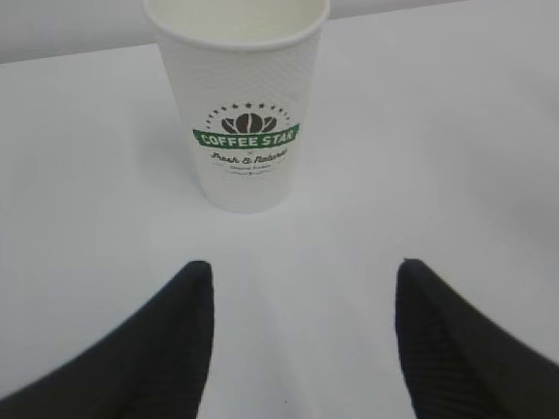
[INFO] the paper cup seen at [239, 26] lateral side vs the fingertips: Left.
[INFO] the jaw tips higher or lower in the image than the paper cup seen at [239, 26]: Lower.
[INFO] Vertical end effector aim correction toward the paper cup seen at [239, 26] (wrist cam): Up.
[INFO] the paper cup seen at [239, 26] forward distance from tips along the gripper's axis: 179mm.
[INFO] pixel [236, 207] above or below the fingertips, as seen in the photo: Above.
